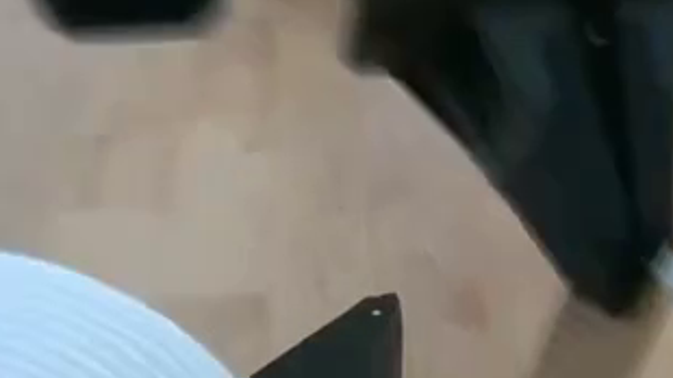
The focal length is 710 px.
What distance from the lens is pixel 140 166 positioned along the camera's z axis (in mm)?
363

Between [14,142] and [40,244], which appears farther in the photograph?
[14,142]

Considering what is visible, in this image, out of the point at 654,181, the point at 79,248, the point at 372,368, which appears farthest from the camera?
the point at 79,248

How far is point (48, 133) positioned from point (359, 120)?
0.151m

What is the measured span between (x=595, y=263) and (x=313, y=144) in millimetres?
275

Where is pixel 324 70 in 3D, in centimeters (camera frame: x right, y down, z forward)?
(-0.5, -6.9, 41.9)

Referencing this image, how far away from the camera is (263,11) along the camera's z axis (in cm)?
45.9

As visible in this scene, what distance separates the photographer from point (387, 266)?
0.321m

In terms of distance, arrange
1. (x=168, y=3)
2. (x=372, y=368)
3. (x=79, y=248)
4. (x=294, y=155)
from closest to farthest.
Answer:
(x=372, y=368) → (x=168, y=3) → (x=79, y=248) → (x=294, y=155)

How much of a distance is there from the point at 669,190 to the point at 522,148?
0.026 metres

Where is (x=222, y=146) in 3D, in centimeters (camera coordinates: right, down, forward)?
(-5.5, -2.1, 37.3)

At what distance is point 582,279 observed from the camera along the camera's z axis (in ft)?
0.356

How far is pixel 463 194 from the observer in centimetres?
35.3

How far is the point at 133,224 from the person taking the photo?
336 mm

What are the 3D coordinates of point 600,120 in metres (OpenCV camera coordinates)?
(0.044, -0.011, 0.111)

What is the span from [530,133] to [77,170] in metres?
0.291

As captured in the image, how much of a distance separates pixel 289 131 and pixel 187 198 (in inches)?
2.58

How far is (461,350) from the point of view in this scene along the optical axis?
29.0 cm

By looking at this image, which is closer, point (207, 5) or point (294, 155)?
point (207, 5)

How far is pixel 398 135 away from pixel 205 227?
0.368 feet

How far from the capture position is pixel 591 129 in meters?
0.111

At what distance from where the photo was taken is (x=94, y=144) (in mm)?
371

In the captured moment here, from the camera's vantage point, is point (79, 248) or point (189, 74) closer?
point (79, 248)
